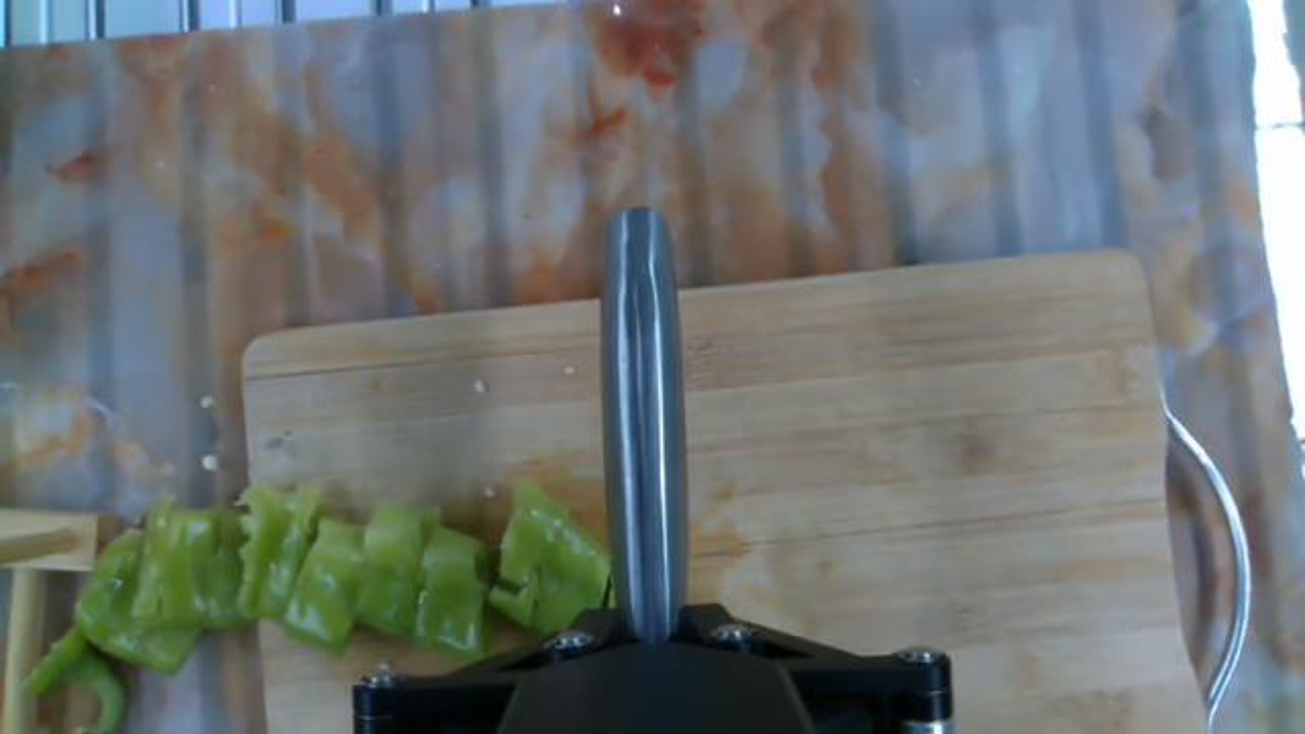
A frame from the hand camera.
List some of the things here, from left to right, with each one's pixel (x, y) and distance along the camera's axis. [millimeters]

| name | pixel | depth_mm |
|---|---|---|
| light wooden object | [33, 543] | 332 |
| chopped green pepper | [72, 661] | 343 |
| chopped green pepper | [102, 610] | 335 |
| chopped green pepper | [190, 569] | 336 |
| chopped green pepper | [278, 527] | 330 |
| chopped green pepper | [321, 610] | 322 |
| chopped green pepper | [394, 537] | 322 |
| chopped green pepper | [451, 618] | 320 |
| chopped green pepper | [545, 547] | 322 |
| wooden cutting board | [969, 461] | 339 |

